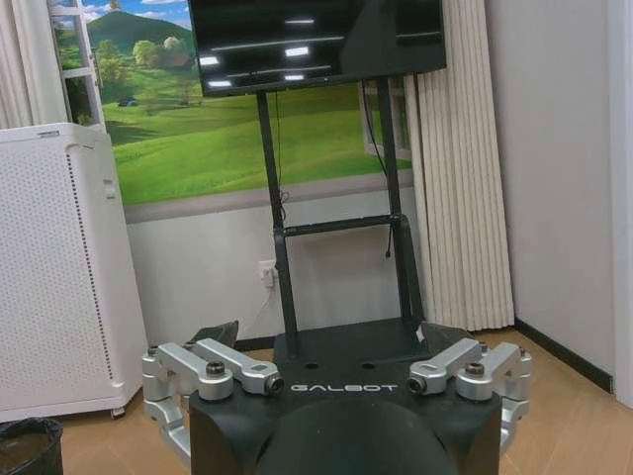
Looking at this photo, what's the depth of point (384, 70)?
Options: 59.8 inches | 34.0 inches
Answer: 59.8 inches
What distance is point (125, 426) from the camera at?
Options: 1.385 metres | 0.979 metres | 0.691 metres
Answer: 1.385 metres
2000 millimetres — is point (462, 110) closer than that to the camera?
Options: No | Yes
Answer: Yes
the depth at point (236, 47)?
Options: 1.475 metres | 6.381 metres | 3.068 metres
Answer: 1.475 metres
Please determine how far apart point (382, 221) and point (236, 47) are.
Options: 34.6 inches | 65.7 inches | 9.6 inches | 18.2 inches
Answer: 34.6 inches
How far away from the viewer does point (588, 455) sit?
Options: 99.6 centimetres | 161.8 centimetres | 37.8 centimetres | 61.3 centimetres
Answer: 99.6 centimetres
